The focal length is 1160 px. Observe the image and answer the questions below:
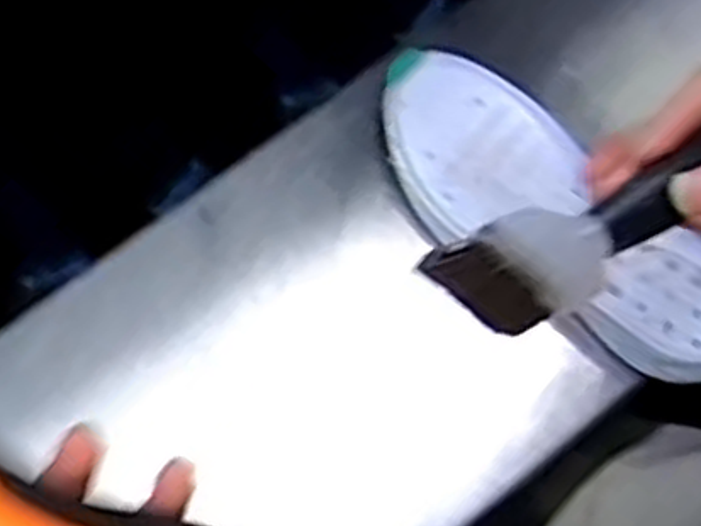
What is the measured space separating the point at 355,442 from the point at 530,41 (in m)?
0.263

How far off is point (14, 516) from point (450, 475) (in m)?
0.308

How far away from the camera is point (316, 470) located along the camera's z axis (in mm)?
615

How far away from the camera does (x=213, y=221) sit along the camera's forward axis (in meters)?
0.648

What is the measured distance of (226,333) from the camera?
63.5 cm

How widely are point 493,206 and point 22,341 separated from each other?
0.859 feet

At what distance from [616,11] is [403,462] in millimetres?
301

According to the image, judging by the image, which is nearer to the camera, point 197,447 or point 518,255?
point 518,255

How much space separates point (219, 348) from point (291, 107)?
17.0cm

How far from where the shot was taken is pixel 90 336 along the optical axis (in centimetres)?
62.6

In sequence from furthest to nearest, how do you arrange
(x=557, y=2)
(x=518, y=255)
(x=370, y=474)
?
(x=557, y=2)
(x=370, y=474)
(x=518, y=255)

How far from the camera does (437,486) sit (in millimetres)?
601

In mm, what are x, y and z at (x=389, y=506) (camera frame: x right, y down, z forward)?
(20, 127, 603)

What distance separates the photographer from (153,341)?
629 millimetres

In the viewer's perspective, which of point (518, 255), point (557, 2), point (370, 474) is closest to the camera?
point (518, 255)

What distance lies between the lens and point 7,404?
24.14 inches

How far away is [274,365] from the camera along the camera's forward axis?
0.633 meters

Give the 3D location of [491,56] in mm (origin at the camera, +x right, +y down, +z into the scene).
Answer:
(84, -123, 697)

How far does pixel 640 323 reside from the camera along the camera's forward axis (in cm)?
59.5

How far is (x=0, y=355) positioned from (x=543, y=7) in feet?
1.211

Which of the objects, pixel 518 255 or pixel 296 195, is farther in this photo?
pixel 296 195

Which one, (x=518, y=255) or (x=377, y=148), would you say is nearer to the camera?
(x=518, y=255)

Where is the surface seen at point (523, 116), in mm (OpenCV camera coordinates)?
(95, -80, 640)
